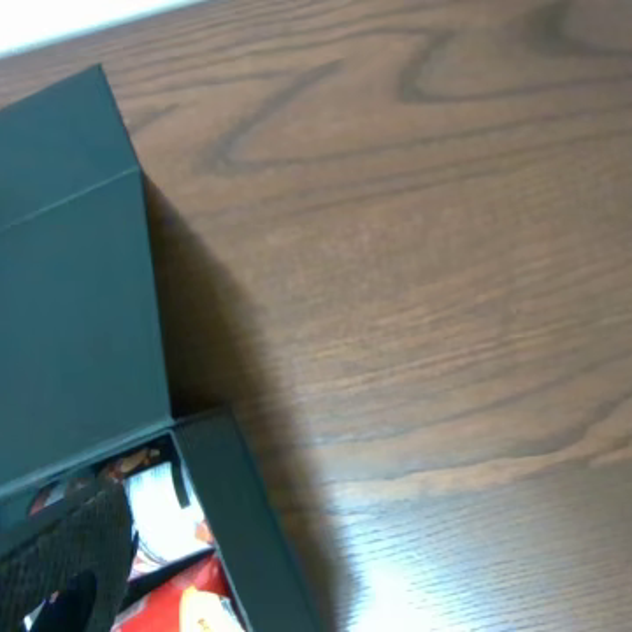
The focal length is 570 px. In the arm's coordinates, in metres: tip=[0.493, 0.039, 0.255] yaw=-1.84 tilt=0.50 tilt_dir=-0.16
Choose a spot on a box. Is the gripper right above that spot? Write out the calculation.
Box: at (11, 374)
Where the gripper would land: (427, 399)
Offset right in the image ~ -0.239 m
Offset up in the image ~ 0.015 m
Image right, in the arm's axes = (cos(yaw), sin(yaw)) = (cos(-1.84), sin(-1.84)) = (-0.266, -0.964)
Image up, in the arm's axes = (-sin(yaw), cos(yaw)) = (0.964, -0.266)
Move = offset right * image right + offset up * image up = -0.239 * (-0.266, -0.964) + 0.015 * (0.964, -0.266) = (0.078, 0.226) m
Target = tip + move = (0.493, 0.039) + (0.078, 0.226) = (0.571, 0.265) m
Distance to move = sqrt(0.078**2 + 0.226**2) = 0.239 m
Lined up (within 0.02 m)? 0.239 >= 0.02, so no
